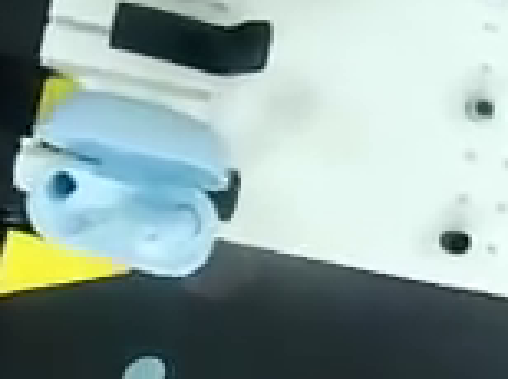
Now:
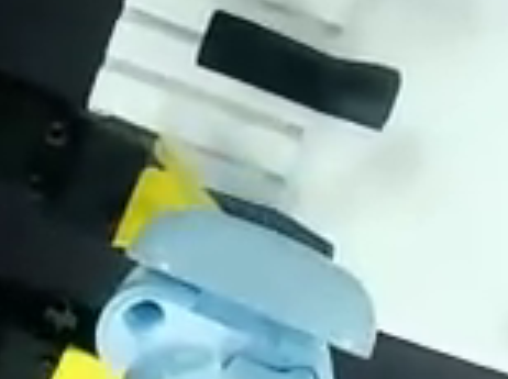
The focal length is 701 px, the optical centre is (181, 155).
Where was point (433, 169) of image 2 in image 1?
[328, 108]
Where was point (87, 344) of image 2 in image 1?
[24, 224]
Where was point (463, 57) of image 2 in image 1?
[335, 12]
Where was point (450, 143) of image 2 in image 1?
[338, 83]
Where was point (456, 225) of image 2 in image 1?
[357, 154]
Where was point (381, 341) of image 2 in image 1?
[310, 268]
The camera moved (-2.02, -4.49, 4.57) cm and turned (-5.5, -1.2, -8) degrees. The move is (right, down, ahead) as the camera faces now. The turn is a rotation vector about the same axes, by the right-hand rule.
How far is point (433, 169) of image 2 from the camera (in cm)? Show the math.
In image 1: (328, 108)
Lens distortion: too large to triangulate
Depth by eye ~ 24.9 cm
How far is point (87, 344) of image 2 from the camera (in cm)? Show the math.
In image 1: (24, 224)
Lens distortion: too large to triangulate
Depth by eye ~ 14.9 cm
